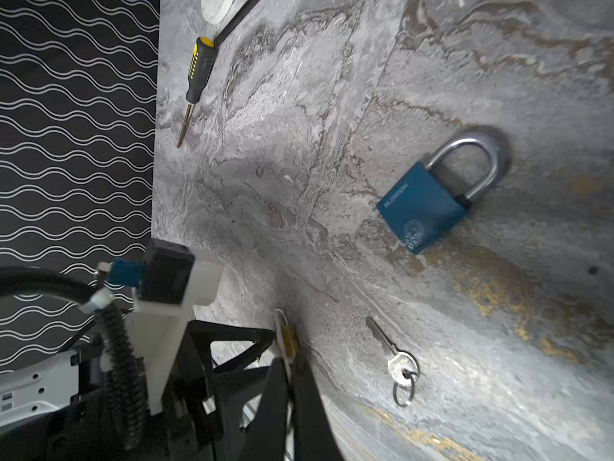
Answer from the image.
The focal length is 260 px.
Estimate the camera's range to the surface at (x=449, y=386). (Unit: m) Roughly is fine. 0.15
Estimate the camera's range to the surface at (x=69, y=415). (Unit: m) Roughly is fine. 0.14
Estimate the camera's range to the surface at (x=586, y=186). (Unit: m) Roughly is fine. 0.11
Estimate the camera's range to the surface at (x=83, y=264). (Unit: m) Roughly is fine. 0.58
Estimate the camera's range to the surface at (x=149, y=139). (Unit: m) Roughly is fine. 0.64
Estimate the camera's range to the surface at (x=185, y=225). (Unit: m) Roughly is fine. 0.45
